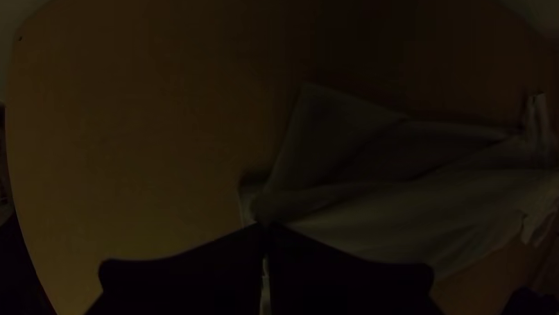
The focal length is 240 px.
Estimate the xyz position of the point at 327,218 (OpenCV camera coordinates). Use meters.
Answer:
(0.035, 0.043, 0.167)

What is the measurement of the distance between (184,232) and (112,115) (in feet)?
0.399

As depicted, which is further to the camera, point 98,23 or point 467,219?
point 467,219

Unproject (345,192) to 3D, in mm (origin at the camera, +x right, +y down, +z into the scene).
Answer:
(47, 25, 168)

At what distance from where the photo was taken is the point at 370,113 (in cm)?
17.1

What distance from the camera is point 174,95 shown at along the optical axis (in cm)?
17.6

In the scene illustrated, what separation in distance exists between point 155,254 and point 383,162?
209 millimetres

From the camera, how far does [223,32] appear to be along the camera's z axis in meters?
0.176

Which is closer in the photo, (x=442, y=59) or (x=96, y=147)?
(x=96, y=147)

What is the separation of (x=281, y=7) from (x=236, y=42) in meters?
0.053

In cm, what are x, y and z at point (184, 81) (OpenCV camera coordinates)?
(-7.6, -6.2, 17.6)

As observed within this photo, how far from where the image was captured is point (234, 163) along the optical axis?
0.184m

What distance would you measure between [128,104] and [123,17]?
9.2cm

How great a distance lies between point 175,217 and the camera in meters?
0.183

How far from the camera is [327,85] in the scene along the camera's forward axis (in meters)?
0.187

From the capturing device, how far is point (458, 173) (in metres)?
0.180

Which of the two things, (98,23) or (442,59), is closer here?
(98,23)

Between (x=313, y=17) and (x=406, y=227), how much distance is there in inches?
7.79

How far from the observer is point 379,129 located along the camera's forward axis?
170 mm

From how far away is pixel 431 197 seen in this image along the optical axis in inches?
7.00

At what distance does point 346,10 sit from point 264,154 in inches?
6.02
